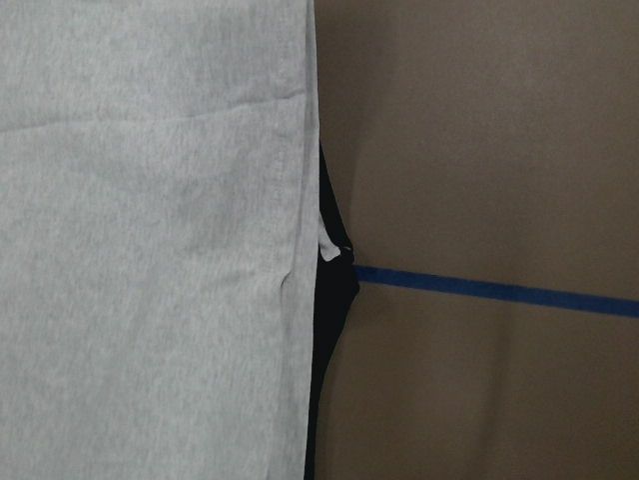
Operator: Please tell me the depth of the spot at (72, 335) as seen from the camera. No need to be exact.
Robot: Depth: 31 cm.
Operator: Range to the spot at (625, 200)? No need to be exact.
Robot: Looks like 27 cm.
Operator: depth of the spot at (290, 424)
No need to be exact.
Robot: Around 28 cm.
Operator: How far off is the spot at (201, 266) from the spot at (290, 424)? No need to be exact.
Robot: About 11 cm, straight-line.
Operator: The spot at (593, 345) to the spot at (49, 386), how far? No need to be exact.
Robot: Around 34 cm, point to point.
